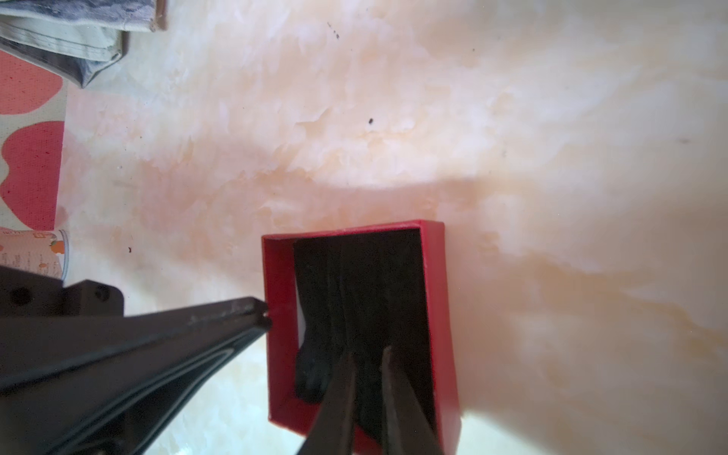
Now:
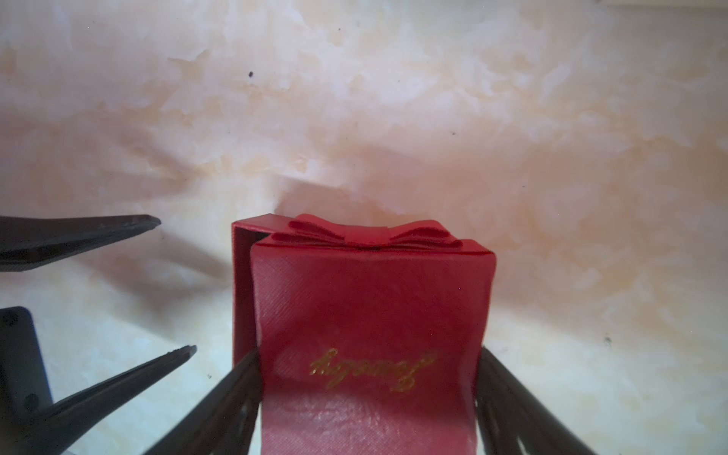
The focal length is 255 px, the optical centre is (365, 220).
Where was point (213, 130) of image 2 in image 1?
[332, 183]
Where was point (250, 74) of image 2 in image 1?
[370, 121]
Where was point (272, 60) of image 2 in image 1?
[393, 102]
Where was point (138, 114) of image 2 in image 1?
[268, 177]
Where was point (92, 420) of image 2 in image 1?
moved
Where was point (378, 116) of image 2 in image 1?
[537, 138]
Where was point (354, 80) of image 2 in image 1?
[497, 101]
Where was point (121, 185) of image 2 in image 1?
[250, 243]
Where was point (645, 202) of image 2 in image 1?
out of view
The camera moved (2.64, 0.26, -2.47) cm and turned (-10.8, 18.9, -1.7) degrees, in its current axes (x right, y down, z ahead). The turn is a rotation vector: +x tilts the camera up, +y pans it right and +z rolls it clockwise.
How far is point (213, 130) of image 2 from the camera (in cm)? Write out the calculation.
In image 1: (332, 183)
Lens distortion: small
Corrected for the turn = (332, 183) rotated by (10.8, -18.9, 1.7) degrees = (237, 122)
Parallax in x = 237 - 213 = 24 px
Pixels from centre = 237 - 365 = -128 px
Depth = (focal length · move right - pixels from centre · move ahead) / parallax = (255 · 2.64 - (-128) · (-2.47)) / 24 = (673.2 - 316.16) / 24 = 357.04 / 24 = 14.9 cm
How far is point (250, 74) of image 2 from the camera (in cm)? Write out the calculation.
In image 1: (370, 121)
Lens distortion: small, but non-square pixels can throw off triangulation
Depth by eye ≈ 14.1 cm
